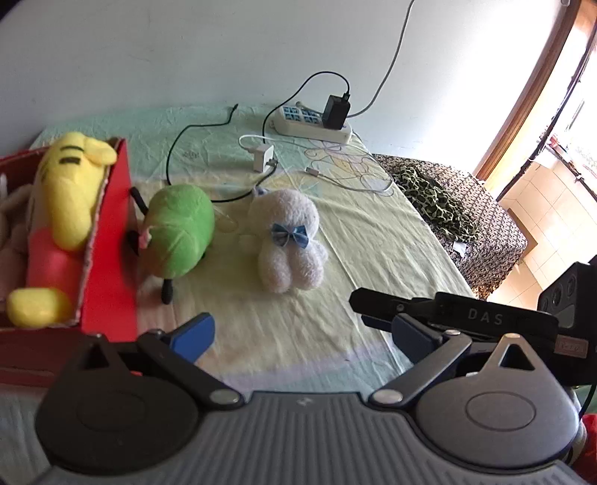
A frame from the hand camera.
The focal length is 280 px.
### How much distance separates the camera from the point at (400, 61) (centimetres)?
around 61.5 centimeters

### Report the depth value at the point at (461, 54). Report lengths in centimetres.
around 62.6 centimeters

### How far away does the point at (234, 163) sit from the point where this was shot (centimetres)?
around 42.6 centimeters

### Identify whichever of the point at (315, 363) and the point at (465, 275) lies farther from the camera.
the point at (465, 275)

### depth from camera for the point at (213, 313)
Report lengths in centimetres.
around 25.8 centimeters

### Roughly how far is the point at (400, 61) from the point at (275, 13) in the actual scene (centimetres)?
around 37.7 centimeters

